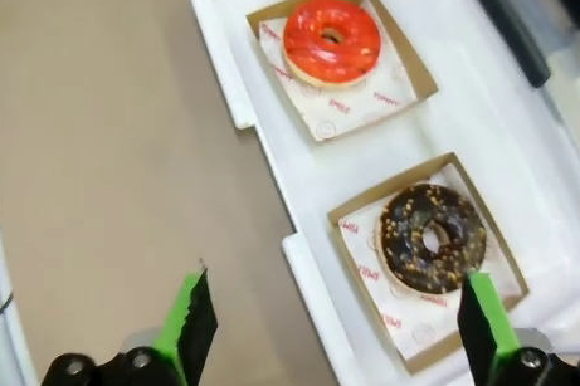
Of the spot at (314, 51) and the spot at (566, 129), the spot at (314, 51) is lower.
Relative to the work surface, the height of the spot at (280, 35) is 0.9 in.
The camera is 14.8 in above the work surface.
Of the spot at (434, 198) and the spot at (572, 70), the spot at (434, 198) is lower.
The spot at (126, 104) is 0.0 in above the work surface.
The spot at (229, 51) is 1.0 in above the work surface.
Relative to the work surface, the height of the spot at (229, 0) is 0.6 in.
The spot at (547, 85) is 7.6 in above the work surface.
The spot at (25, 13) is 0.0 in above the work surface.
